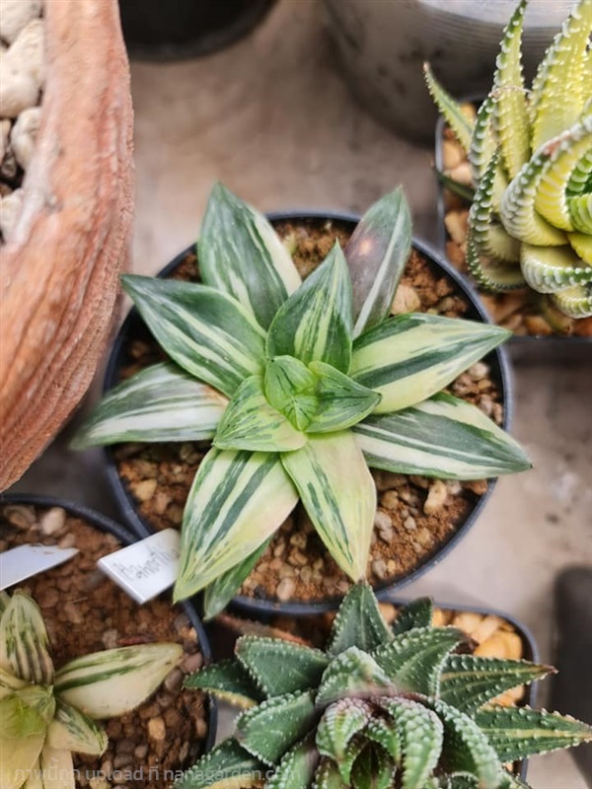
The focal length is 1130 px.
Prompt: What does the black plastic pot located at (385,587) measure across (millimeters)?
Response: I'd put it at 92 mm.

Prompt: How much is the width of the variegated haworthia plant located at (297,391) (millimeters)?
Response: Roughly 92 mm.

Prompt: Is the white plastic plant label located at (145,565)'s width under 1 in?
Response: yes

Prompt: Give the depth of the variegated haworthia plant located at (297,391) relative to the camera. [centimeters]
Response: 23.0 cm.

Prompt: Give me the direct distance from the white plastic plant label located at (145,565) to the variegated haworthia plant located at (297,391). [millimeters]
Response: Straight line: 48 mm.

